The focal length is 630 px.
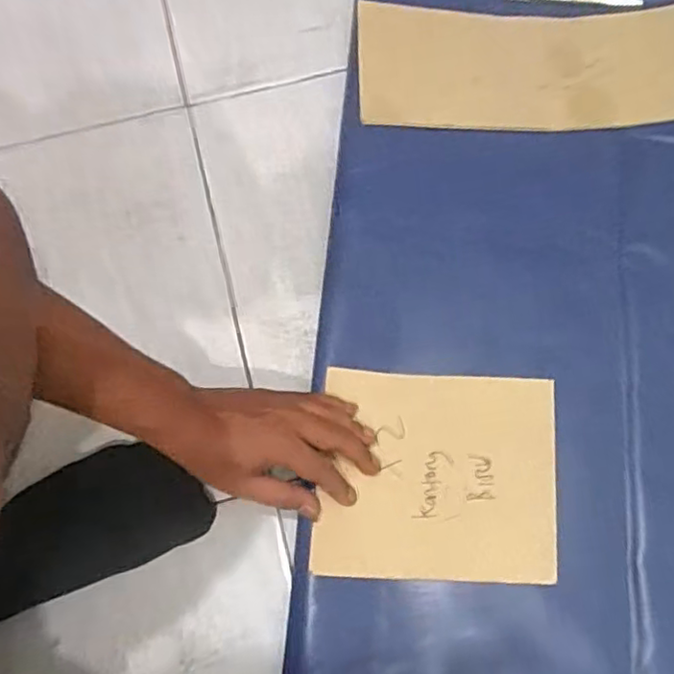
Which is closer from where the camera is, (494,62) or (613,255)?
(613,255)

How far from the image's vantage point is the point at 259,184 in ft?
2.134

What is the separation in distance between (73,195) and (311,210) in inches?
8.95

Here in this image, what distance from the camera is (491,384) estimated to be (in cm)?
52.1

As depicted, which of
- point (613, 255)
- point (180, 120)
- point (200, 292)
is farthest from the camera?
point (180, 120)

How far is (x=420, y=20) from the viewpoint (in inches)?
26.08

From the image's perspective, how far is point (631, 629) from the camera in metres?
0.416

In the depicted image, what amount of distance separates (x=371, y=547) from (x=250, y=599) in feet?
0.341

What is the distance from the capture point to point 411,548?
0.475 meters

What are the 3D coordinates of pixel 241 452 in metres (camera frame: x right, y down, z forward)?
(-0.065, 0.085, 0.452)

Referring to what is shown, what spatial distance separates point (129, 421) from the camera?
439 millimetres

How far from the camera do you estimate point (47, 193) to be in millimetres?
663

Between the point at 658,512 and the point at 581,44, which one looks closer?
the point at 658,512

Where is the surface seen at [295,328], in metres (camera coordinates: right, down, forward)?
(-0.034, -0.003, 0.578)

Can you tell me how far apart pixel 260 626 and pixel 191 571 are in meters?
0.070

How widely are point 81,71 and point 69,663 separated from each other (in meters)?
0.570

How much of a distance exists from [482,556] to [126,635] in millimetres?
280

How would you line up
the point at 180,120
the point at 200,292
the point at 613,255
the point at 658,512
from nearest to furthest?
the point at 658,512
the point at 613,255
the point at 200,292
the point at 180,120

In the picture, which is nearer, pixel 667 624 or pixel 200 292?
pixel 667 624

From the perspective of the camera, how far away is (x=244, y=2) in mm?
739

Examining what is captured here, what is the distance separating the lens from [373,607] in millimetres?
458

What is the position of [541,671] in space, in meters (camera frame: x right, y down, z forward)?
(0.151, 0.250, 0.422)

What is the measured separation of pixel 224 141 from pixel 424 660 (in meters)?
0.519
